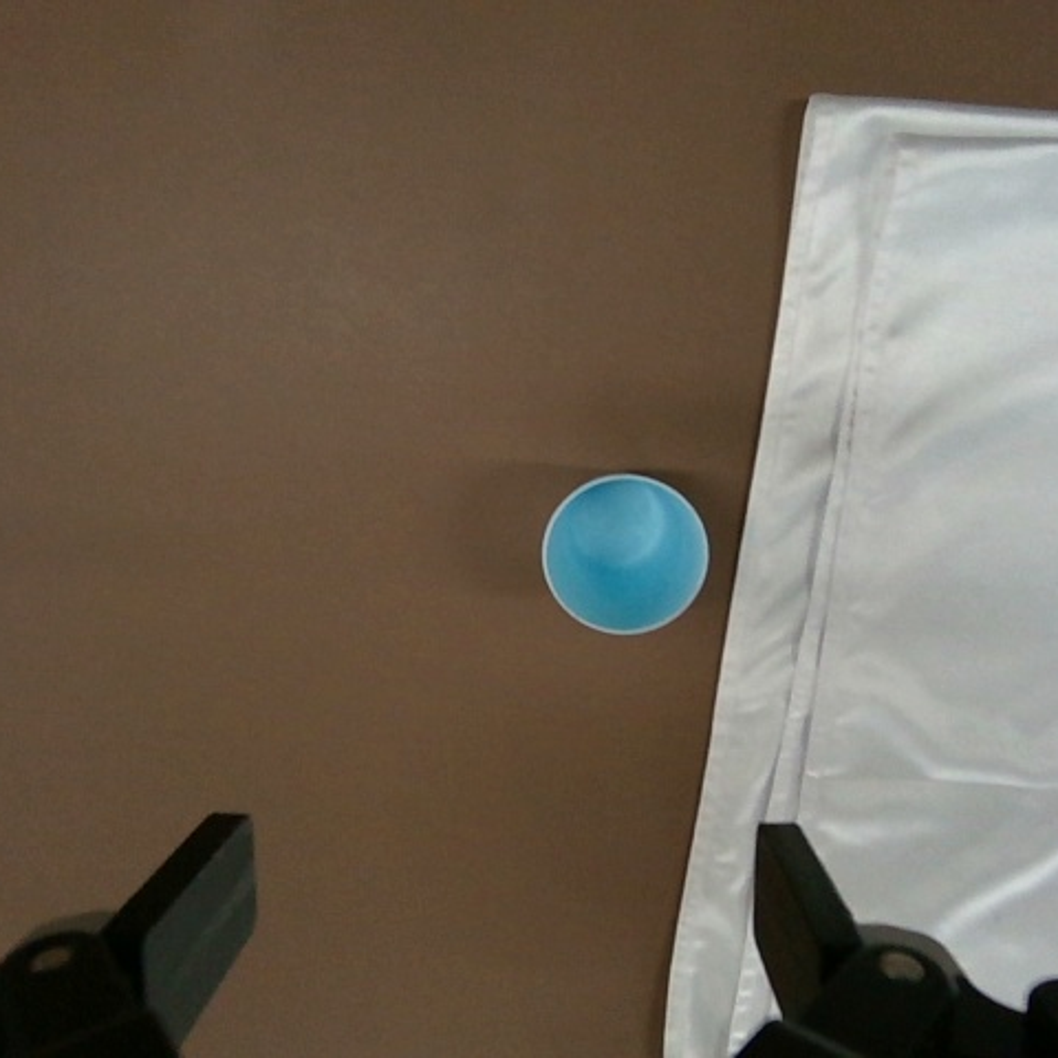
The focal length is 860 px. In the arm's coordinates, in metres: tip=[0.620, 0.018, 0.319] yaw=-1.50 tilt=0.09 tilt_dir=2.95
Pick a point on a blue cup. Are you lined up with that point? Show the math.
Blue cup: at (624, 541)
Where the gripper would land: (552, 564)
Error right in the image ≈ 0.038 m
Error up in the image ≈ 0.004 m
Image right, in the arm's axes = (cos(yaw), sin(yaw)) = (cos(-1.50), sin(-1.50)) = (0.071, -0.997)
Image up, in the arm's axes = (-sin(yaw), cos(yaw)) = (0.997, 0.071)
Move = error right × image right + error up × image up = 0.038 × (0.071, -0.997) + 0.004 × (0.997, 0.071) = (0.007, -0.038) m
New position = tip + move = (0.620, 0.018) + (0.007, -0.038) = (0.627, -0.020) m
Length of the move = √(0.007² + (-0.038)²) = 0.039 m
Lined up (within 0.02 m)? 0.039 ≥ 0.02, so no
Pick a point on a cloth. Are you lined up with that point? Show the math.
Cloth: at (990, 666)
Where the gripper would land: (552, 564)
Error right in the image ≈ 0.249 m
Error up in the image ≈ -0.073 m
Image right, in the arm's axes = (cos(yaw), sin(yaw)) = (cos(-1.50), sin(-1.50)) = (0.071, -0.997)
Image up, in the arm's axes = (-sin(yaw), cos(yaw)) = (0.997, 0.071)
Move = error right × image right + error up × image up = 0.249 × (0.071, -0.997) + (-0.073) × (0.997, 0.071) = (-0.055, -0.253) m
New position = tip + move = (0.620, 0.018) + (-0.055, -0.253) = (0.565, -0.235) m
Length of the move = √((-0.055)² + (-0.253)²) = 0.259 m
Lined up (within 0.02 m)? 0.259 ≥ 0.02, so no
